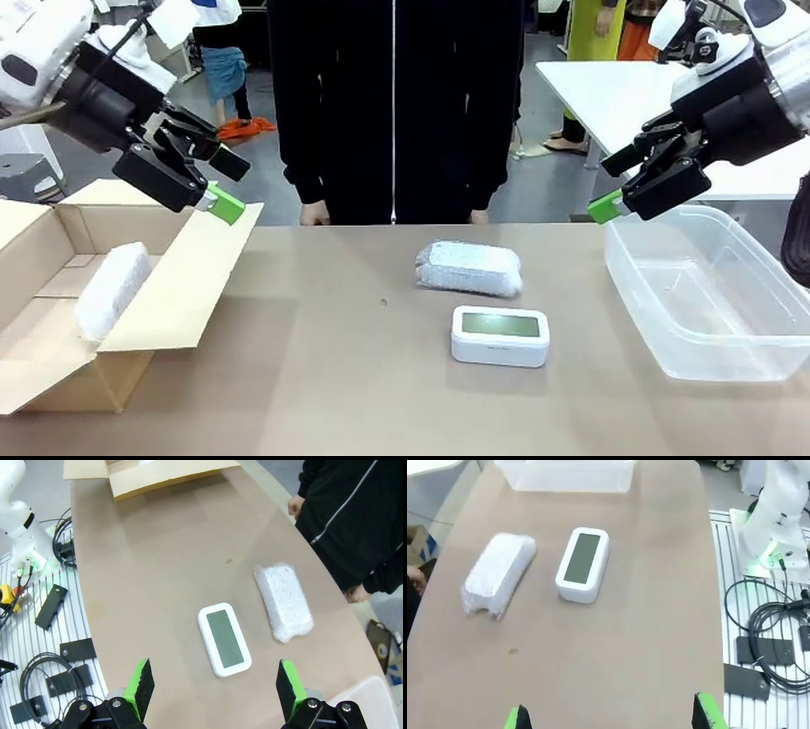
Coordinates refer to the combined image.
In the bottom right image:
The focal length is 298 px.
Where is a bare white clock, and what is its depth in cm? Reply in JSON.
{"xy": [583, 564], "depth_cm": 50.9}
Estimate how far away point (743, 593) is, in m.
0.67
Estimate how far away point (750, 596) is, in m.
0.67
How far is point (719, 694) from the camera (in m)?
0.44
